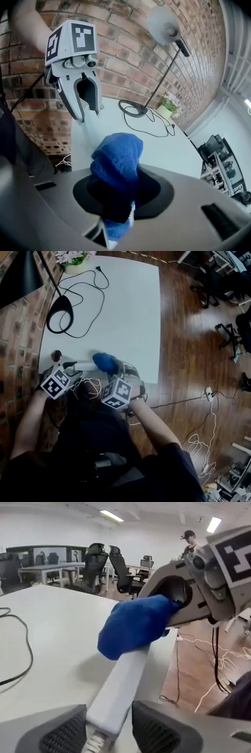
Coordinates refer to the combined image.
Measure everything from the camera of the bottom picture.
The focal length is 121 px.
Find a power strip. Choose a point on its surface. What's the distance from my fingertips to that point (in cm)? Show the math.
Where the fingertips would meet: pixel (116, 698), depth ~ 11.0 cm
Power strip: pixel (118, 683), depth ~ 11.1 cm
Forward = object depth - fingertip depth = 11.1 - 11.0 = 0.1 cm
Right of the fingertips ~ 0.2 cm
Down from the fingertips ~ -1.5 cm
Total distance = sqrt(forward**2 + right**2 + down**2) = sqrt(0.1**2 + 0.2**2 + (-1.5)**2) = 1.5 cm
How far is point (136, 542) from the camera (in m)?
3.85
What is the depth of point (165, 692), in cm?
96.9
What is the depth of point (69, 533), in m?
3.21
